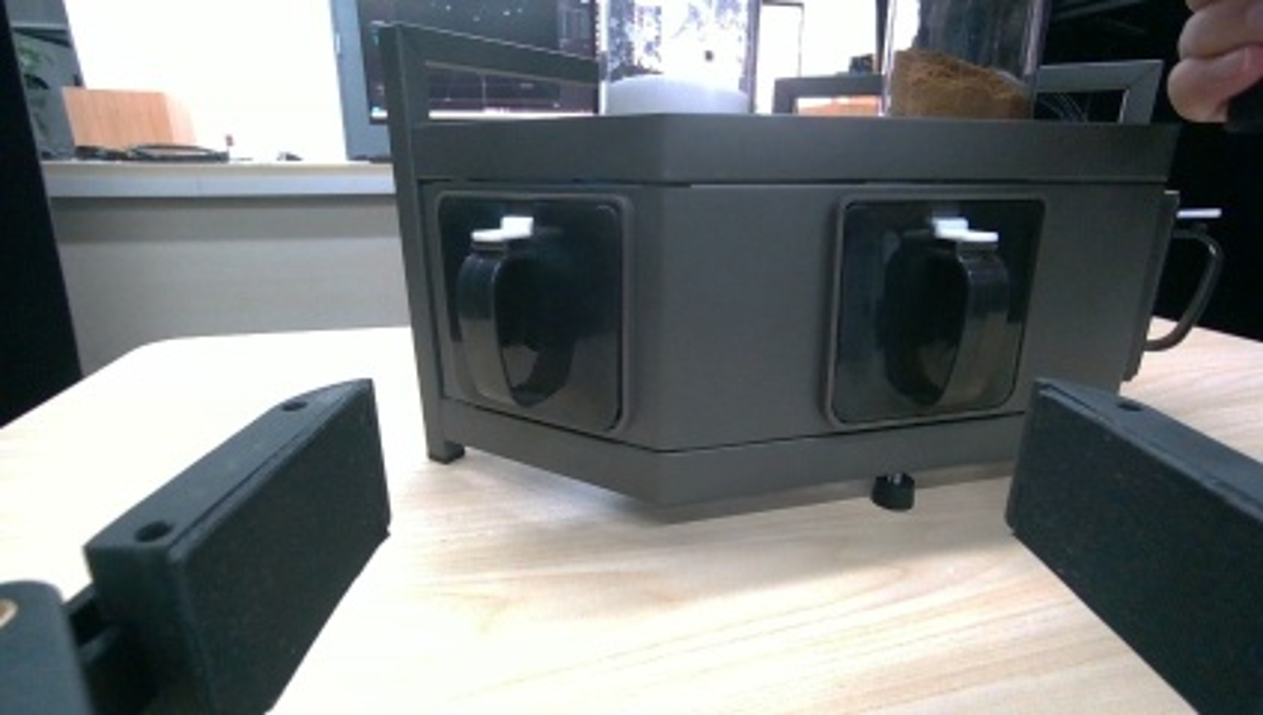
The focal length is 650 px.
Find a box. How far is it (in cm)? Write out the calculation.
Pixel: (731, 299)
Endpoints: (745, 494), (778, 117)
Span in pixels = √((778 − 745)² + (494 − 117)²) = 378 px
True span ≈ 9.2 cm
Depth = focal length × true span ÷ span in pixels = 650 × 9.2 ÷ 378 = 15.8 cm
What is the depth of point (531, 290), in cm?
15.5
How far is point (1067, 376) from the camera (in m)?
0.195
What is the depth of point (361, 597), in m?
0.143
